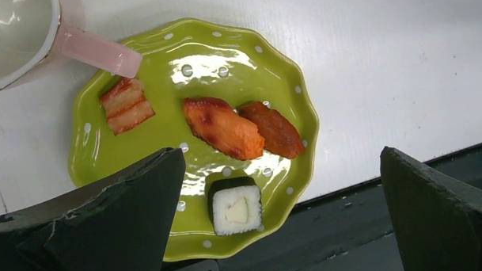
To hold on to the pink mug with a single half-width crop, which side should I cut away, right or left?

right

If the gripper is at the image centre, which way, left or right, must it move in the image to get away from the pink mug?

right

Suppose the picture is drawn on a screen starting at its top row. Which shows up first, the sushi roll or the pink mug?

the pink mug

